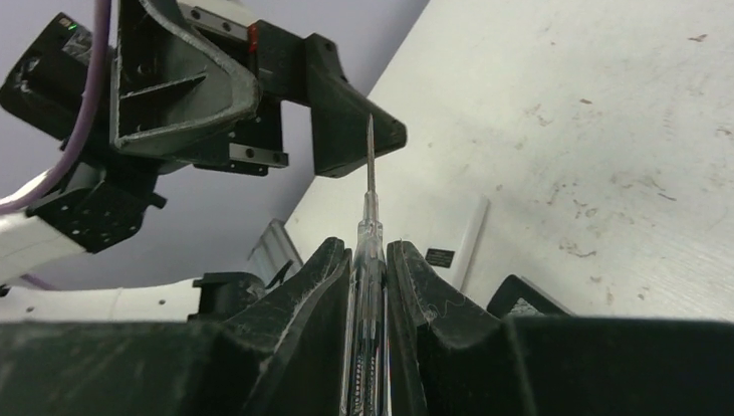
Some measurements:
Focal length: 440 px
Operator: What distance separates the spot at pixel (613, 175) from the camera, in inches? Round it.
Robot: 13 in
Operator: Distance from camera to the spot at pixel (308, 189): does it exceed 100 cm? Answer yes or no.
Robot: no
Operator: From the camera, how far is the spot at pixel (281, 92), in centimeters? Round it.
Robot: 28 cm
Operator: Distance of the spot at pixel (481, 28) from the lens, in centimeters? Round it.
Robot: 56 cm
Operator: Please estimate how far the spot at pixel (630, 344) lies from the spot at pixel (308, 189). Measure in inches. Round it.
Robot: 29 in
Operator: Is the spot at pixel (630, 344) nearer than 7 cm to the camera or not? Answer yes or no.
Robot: yes
